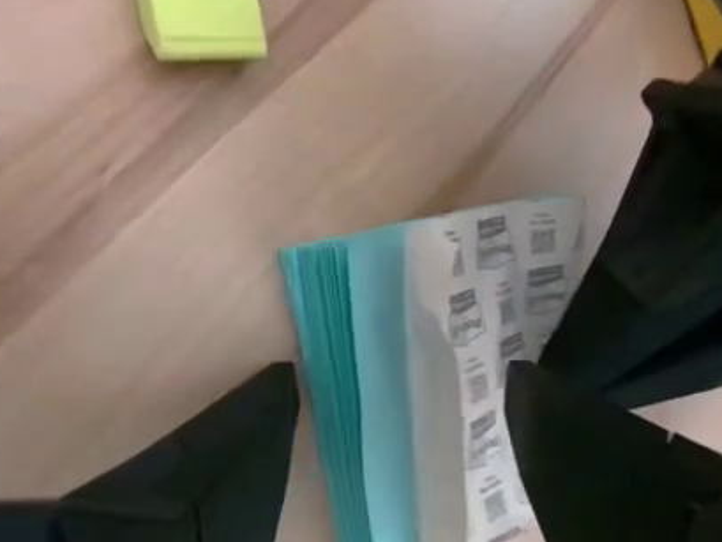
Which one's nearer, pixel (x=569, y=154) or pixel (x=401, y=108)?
That's pixel (x=401, y=108).
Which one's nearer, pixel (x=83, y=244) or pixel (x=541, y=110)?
That's pixel (x=83, y=244).
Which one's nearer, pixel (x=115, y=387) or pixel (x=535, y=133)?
That's pixel (x=115, y=387).
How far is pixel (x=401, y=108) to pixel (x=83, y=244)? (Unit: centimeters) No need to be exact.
Around 7 cm.
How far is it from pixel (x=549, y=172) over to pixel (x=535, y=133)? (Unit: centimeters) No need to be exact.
Roughly 1 cm in a straight line.
